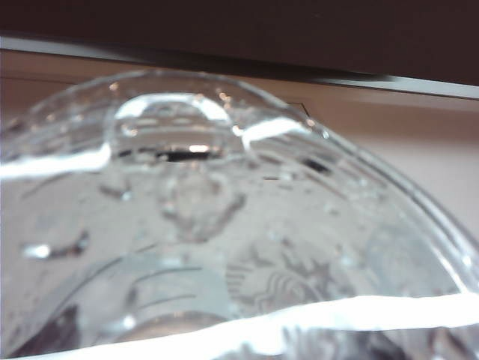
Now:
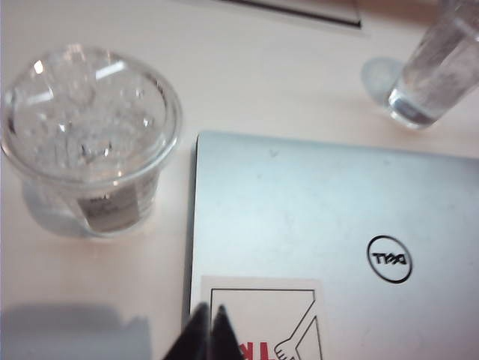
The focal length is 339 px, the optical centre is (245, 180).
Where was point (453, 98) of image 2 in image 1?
out of view
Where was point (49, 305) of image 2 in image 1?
out of view
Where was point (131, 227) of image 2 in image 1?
out of view
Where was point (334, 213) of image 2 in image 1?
out of view
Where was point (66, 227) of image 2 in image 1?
out of view
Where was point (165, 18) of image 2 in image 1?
out of view
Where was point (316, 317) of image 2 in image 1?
out of view
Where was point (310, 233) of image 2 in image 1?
out of view
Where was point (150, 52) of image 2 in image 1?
out of view
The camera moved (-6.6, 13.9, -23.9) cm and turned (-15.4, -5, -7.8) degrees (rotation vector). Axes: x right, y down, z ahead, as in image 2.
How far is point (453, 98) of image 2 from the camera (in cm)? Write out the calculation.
In image 1: out of view, so can't triangulate
Estimated depth ≈ 36.3 cm
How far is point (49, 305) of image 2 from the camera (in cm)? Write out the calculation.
In image 1: out of view, so can't triangulate
Estimated depth ≈ 23.5 cm
